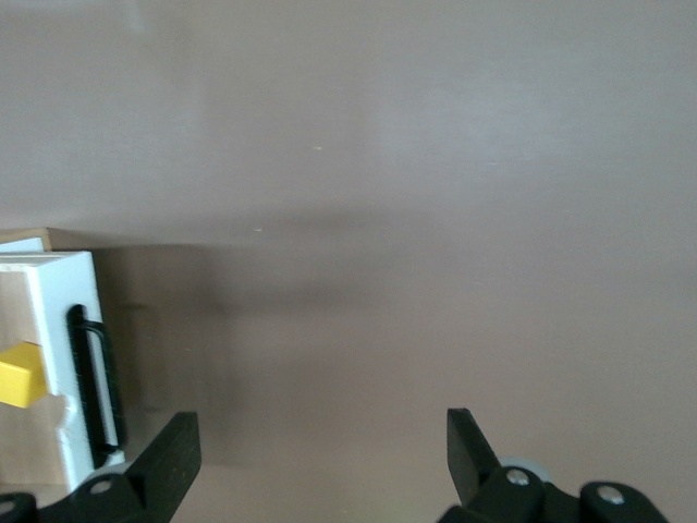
the handle at (81, 326) lateral side - Left.
the drawer at (57, 302) left-right relation to gripper - Left.
